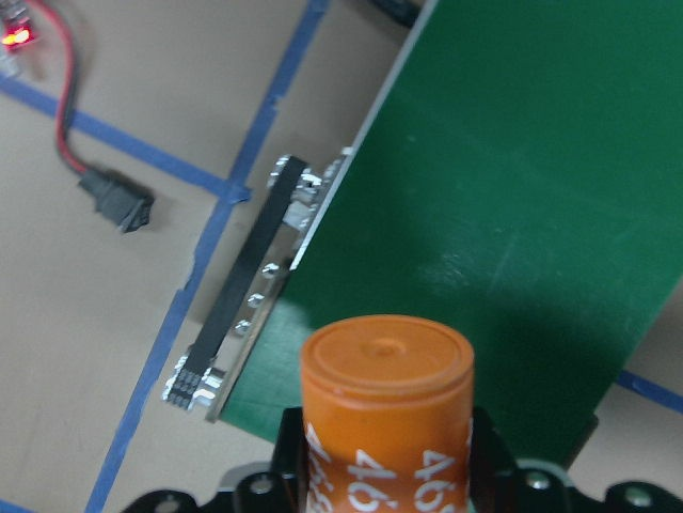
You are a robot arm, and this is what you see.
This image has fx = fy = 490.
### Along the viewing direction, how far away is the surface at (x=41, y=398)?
29.3 cm

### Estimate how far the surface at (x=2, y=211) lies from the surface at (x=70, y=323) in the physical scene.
7.1 cm

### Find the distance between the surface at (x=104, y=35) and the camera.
25.3 cm

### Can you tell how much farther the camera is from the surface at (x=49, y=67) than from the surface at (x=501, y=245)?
5.0 cm

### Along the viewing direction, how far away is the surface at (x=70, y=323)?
28.4 cm

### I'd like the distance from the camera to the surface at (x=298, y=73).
25.9 cm

